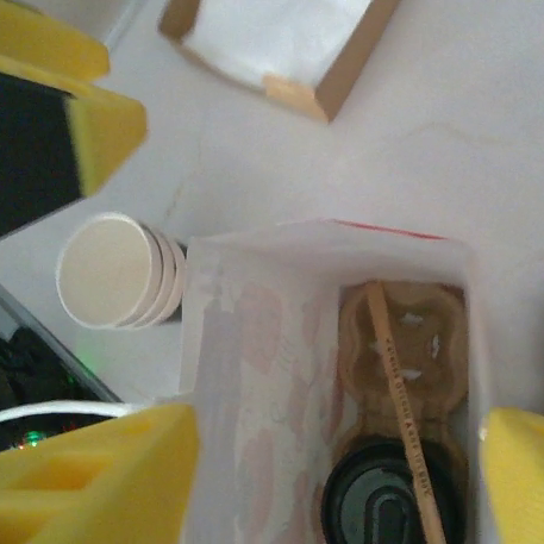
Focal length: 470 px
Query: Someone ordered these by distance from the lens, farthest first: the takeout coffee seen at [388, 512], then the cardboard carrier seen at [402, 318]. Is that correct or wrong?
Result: Wrong.
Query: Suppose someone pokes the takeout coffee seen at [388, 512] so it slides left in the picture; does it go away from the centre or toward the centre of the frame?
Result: Toward the centre.
